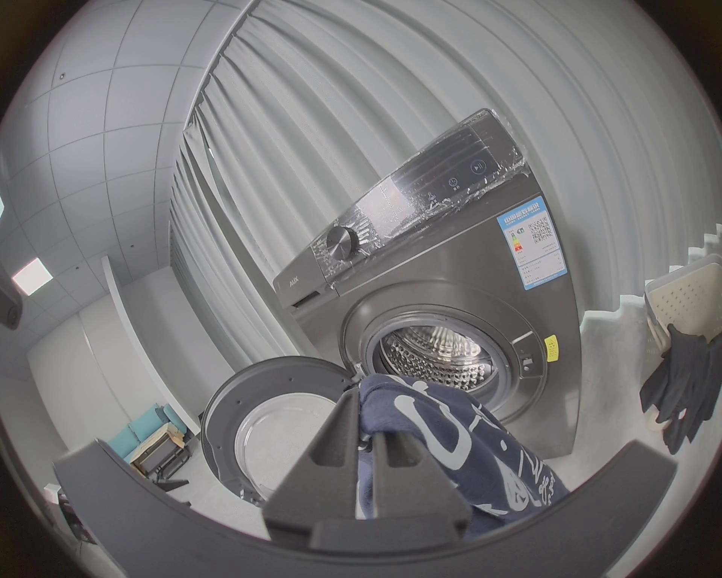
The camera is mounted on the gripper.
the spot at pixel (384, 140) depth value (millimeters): 684
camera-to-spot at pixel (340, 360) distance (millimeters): 521
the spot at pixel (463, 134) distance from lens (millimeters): 190
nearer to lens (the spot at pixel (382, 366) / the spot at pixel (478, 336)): spot at pixel (478, 336)
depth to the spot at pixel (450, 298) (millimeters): 304
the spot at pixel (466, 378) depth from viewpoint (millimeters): 567
